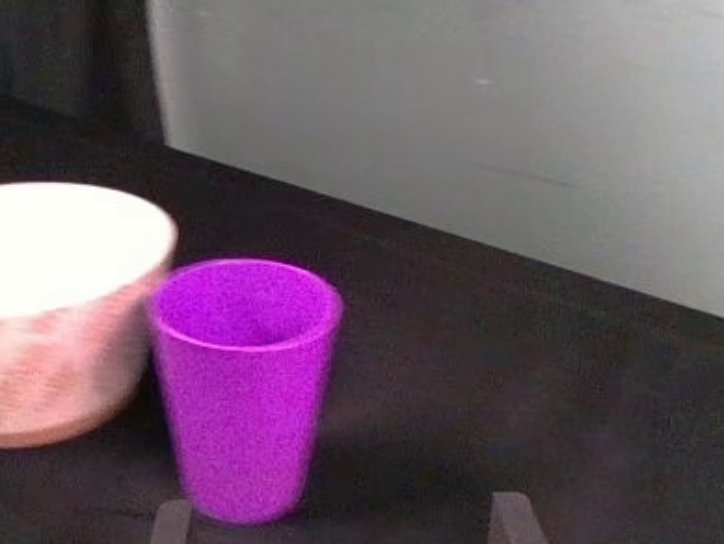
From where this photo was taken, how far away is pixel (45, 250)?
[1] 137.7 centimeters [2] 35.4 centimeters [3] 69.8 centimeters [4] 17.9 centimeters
[2] 35.4 centimeters
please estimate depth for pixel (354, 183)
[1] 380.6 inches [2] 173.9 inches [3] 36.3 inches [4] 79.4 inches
[3] 36.3 inches
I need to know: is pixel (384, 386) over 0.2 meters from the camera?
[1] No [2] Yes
[2] Yes
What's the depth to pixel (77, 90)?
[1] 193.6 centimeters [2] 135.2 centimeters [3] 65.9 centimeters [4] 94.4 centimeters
[4] 94.4 centimeters
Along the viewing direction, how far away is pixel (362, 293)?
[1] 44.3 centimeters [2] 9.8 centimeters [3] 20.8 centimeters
[1] 44.3 centimeters
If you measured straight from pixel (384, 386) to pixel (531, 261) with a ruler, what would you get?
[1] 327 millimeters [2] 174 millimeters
[2] 174 millimeters
